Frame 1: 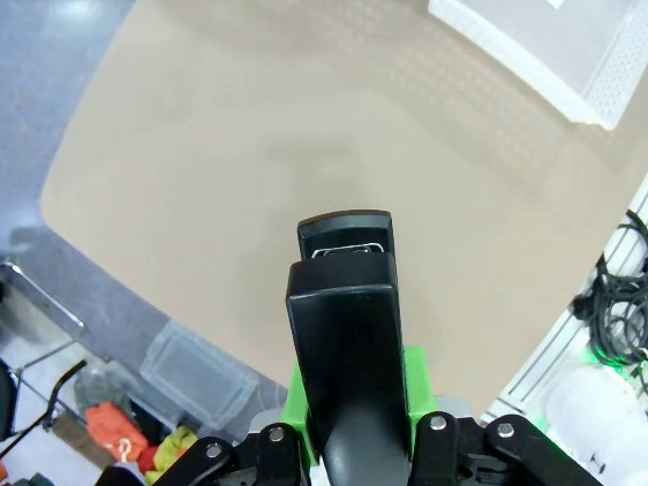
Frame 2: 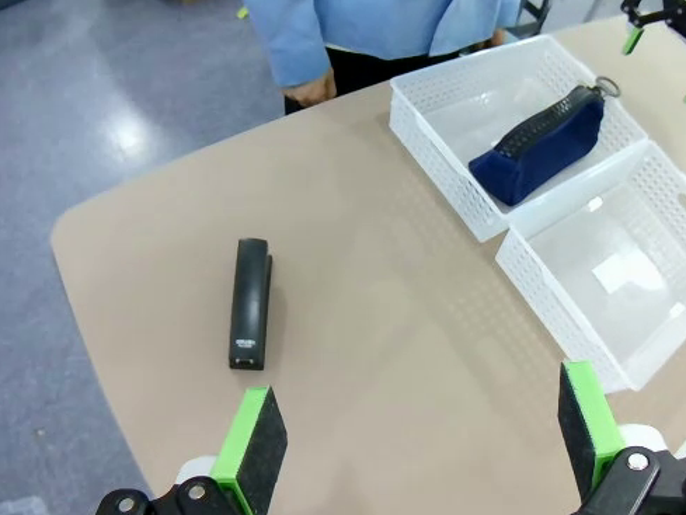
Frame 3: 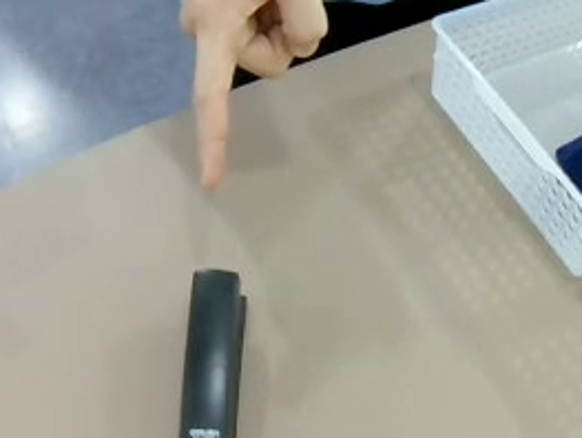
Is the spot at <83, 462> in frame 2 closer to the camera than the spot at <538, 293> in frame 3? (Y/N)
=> N
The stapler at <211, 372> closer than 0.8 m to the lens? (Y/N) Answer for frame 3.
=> Y
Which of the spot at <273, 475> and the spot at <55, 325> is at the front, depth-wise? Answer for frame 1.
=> spot at <273, 475>
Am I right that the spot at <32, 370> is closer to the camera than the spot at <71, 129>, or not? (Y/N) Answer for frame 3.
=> Y
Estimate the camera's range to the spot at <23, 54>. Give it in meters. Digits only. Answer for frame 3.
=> 1.89
